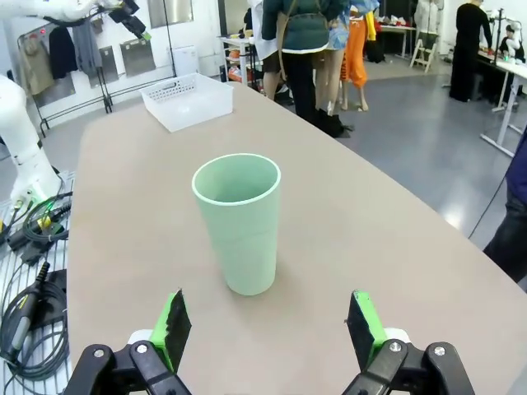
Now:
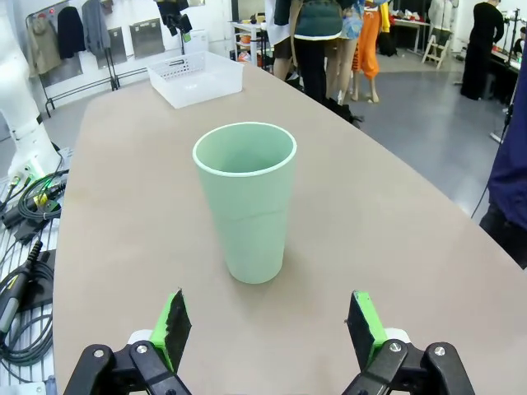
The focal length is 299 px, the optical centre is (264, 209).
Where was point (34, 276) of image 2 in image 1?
[44, 295]
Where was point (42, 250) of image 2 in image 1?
[49, 271]
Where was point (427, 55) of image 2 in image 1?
[415, 59]
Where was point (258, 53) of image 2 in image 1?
[248, 67]
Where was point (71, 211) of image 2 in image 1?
[78, 234]
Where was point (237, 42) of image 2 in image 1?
[226, 57]
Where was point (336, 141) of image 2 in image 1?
[322, 158]
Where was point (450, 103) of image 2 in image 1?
[440, 106]
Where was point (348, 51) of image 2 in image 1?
[336, 62]
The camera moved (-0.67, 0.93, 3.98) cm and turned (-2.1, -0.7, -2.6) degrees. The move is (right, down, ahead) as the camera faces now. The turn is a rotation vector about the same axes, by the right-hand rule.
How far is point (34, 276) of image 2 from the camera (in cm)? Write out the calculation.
In image 1: (44, 295)
Lens distortion: too large to triangulate
Depth ≈ 47.0 cm
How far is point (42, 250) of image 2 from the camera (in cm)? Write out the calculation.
In image 1: (49, 271)
Lens distortion: too large to triangulate
Depth ≈ 54.7 cm
